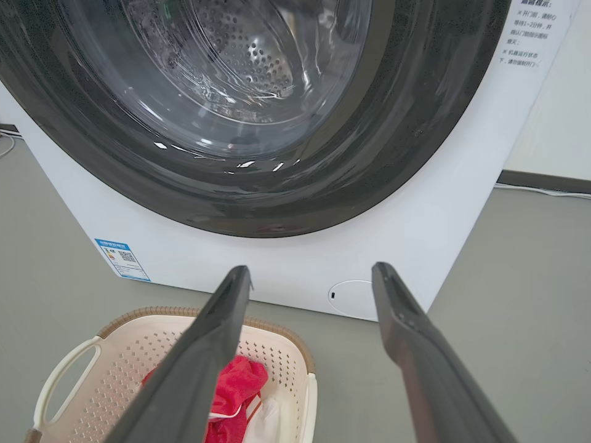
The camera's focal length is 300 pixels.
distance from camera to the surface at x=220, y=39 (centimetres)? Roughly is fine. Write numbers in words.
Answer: Thirty-one centimetres.
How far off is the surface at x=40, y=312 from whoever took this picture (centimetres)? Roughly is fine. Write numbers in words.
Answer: Sixty centimetres.
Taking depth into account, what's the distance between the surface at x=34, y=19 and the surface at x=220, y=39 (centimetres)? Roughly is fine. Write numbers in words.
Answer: Eighteen centimetres.
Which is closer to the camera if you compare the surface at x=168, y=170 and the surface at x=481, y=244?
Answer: The surface at x=168, y=170.
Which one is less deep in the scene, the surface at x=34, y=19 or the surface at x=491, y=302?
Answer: The surface at x=34, y=19.
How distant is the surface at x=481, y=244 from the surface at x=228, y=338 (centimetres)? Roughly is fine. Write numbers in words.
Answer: Seventy-one centimetres.
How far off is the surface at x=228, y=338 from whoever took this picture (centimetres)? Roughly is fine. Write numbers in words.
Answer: Eight centimetres.
